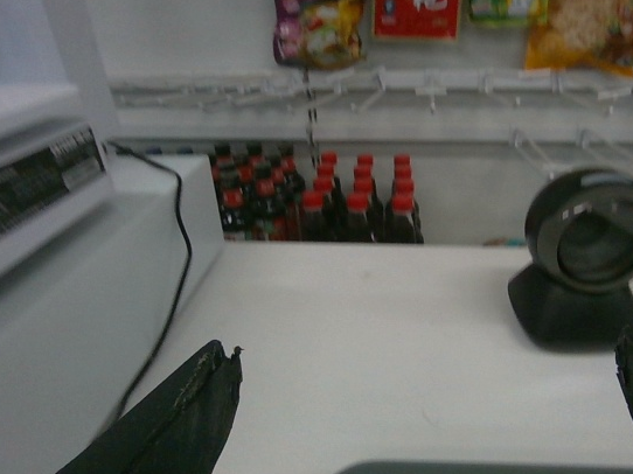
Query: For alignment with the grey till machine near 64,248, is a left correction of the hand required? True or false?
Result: true
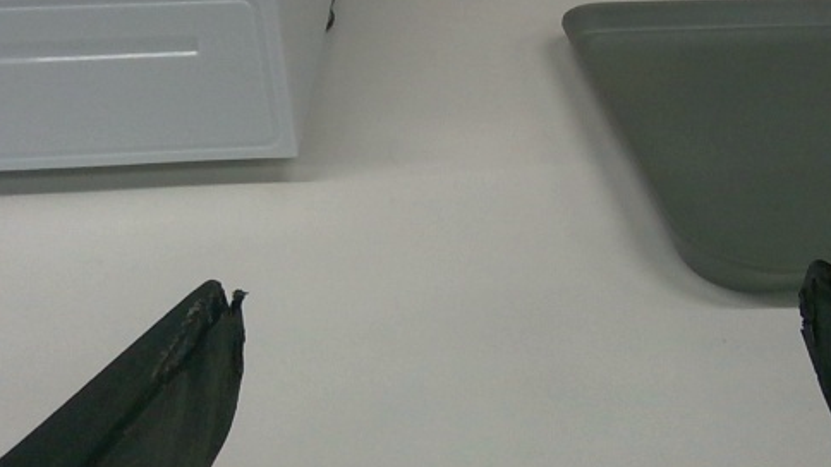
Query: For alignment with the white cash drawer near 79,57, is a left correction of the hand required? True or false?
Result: true
